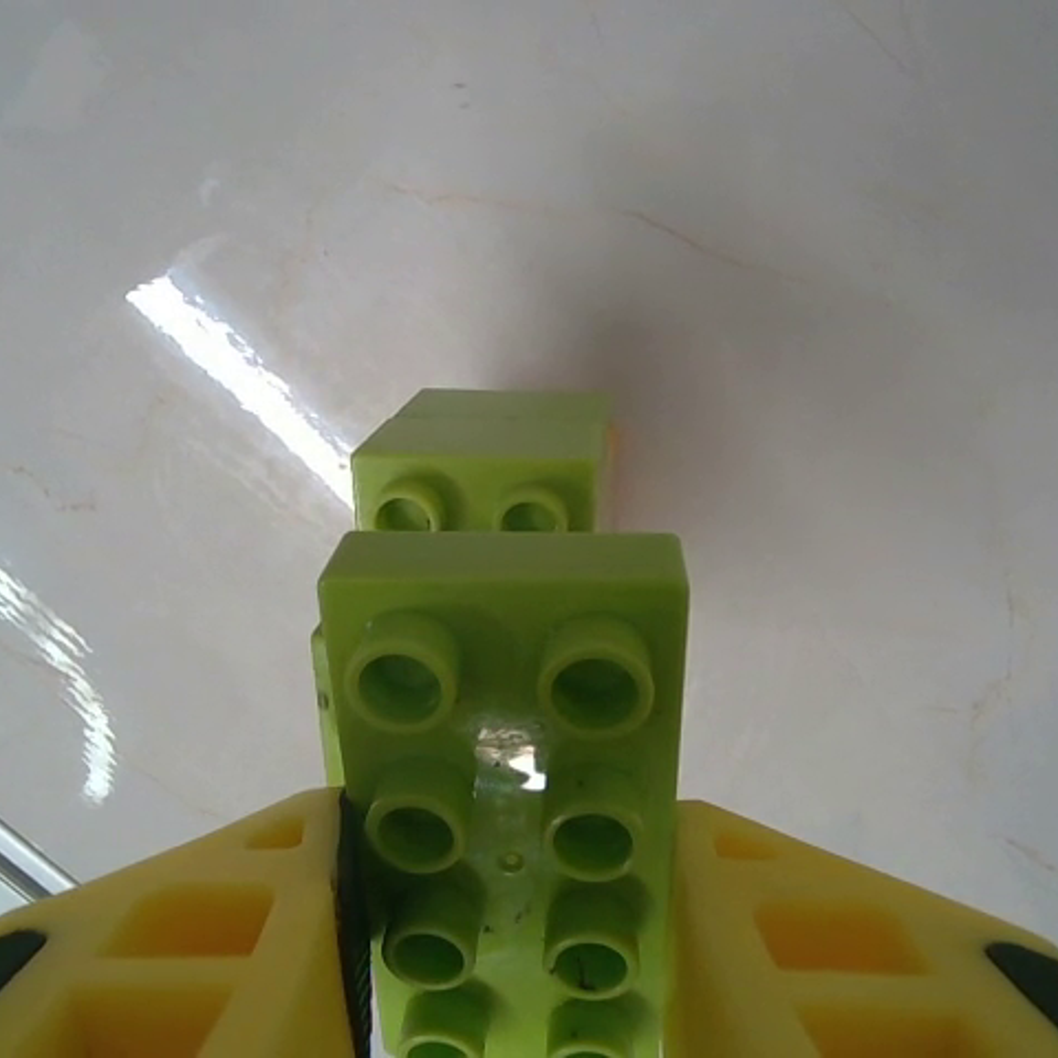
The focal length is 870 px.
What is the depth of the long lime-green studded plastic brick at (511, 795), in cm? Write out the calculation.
Real size ≈ 3.0 cm
Endpoints: (349, 795), (673, 795)
Apparent size = 673 − 349 = 324 px
Distance = focal length × real size ÷ apparent size = 870 × 3.0 ÷ 324 = 8.1 cm
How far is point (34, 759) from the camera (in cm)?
24.9
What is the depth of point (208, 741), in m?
0.235
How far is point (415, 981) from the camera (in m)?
0.084
